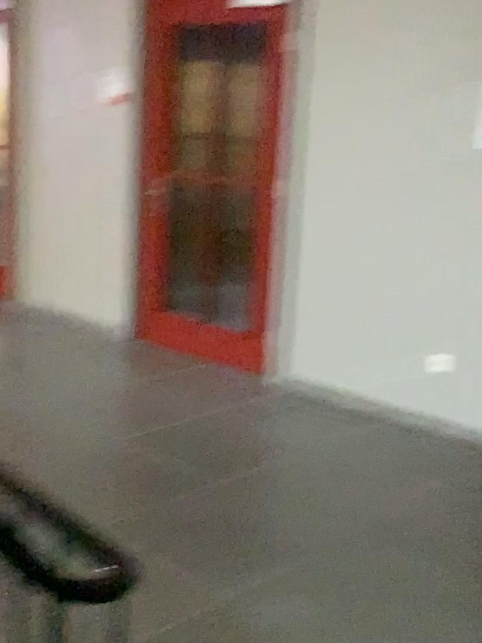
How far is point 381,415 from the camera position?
196 inches

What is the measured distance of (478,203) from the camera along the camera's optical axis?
467 cm

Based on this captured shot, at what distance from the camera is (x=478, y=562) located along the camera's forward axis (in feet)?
11.1

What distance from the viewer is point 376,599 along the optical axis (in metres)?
3.08

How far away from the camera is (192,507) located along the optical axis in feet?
12.1

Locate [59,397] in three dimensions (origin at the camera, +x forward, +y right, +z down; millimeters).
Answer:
(4906, -913, 380)

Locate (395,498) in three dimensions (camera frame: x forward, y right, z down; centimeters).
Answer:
(389, 62, 71)

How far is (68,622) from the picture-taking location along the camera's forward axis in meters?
2.83

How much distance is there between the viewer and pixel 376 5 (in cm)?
490

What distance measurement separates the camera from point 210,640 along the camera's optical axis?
109 inches

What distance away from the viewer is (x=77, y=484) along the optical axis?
3.81 meters
